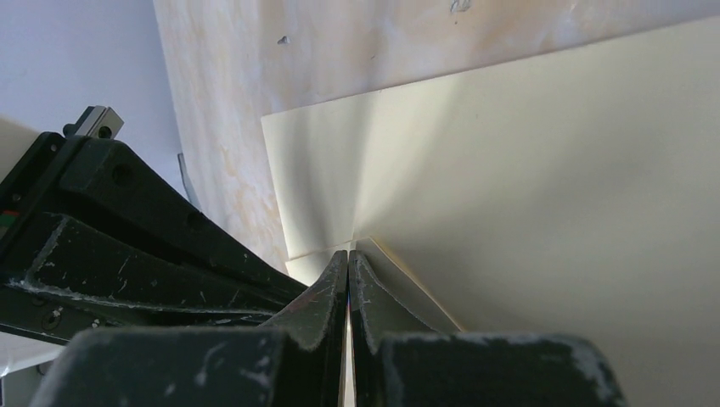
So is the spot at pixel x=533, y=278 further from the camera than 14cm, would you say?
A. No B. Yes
A
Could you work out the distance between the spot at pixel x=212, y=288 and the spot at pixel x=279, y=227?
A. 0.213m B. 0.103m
B
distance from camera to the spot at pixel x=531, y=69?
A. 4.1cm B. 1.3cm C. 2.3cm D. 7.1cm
D
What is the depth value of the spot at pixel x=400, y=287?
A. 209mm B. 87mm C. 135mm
C
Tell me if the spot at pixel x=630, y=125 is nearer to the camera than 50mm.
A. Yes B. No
B
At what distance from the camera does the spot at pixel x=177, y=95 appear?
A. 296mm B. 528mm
B
